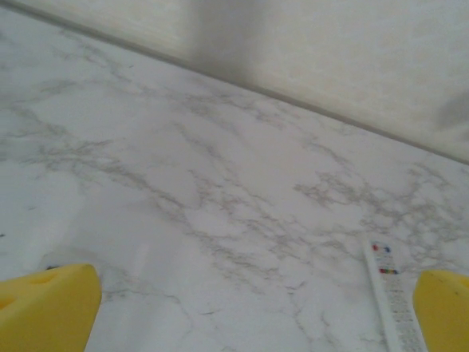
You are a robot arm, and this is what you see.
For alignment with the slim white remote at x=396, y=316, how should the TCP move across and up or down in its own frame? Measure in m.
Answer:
right 0.176 m, down 0.264 m
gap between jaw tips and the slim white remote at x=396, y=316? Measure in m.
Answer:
0.372 m
